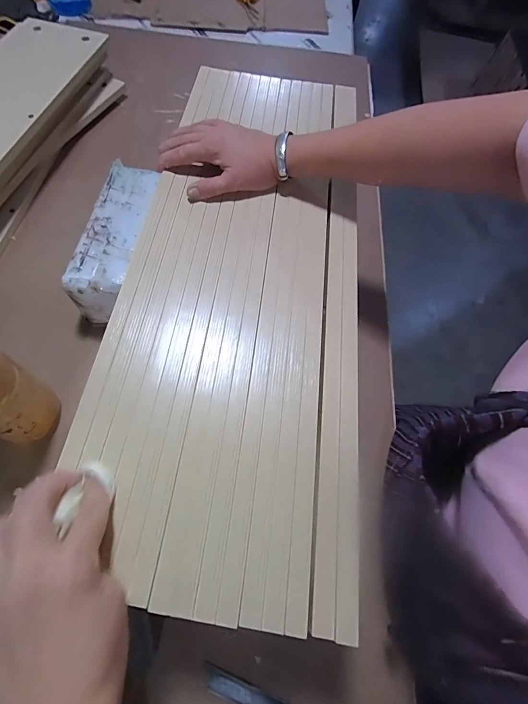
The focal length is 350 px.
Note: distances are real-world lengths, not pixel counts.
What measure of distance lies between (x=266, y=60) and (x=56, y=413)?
3.211 ft

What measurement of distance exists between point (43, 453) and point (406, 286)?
161.6 cm

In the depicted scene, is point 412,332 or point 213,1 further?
point 412,332

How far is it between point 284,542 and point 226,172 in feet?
1.175

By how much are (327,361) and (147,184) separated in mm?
355

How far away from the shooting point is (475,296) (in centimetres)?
175.7

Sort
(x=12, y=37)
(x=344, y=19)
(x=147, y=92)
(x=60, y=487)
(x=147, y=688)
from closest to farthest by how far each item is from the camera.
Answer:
(x=60, y=487)
(x=147, y=688)
(x=12, y=37)
(x=147, y=92)
(x=344, y=19)

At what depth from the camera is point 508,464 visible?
0.777ft

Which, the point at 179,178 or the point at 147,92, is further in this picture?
the point at 147,92

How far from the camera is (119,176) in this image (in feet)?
1.518

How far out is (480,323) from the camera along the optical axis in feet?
5.861

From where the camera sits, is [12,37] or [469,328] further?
[469,328]

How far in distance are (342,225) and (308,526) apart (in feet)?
0.992

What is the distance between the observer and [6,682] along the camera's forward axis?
17.5 centimetres

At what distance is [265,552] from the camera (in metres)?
0.280

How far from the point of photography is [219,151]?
0.361 m

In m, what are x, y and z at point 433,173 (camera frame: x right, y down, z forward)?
(0.147, -0.158, 0.303)

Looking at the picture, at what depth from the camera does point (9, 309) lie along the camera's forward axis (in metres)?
0.467

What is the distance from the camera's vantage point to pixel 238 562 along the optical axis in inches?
10.76

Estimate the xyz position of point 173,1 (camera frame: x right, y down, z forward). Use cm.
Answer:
(-24.8, -95.5, 84.7)

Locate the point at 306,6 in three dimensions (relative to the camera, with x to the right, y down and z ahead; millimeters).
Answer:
(120, -1000, 928)

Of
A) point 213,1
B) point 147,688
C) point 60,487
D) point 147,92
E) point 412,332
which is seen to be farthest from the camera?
point 412,332

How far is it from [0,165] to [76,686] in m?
0.607
